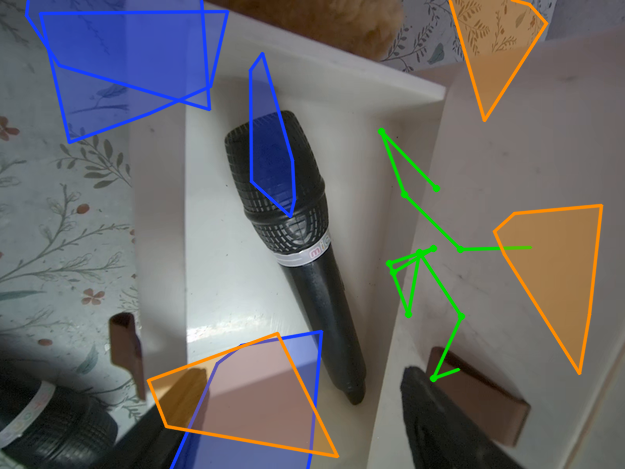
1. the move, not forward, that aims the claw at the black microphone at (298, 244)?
0.7 centimetres to the left, 1.8 centimetres up
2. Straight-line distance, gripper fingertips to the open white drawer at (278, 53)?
10.8 centimetres
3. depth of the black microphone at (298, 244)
14.3 centimetres
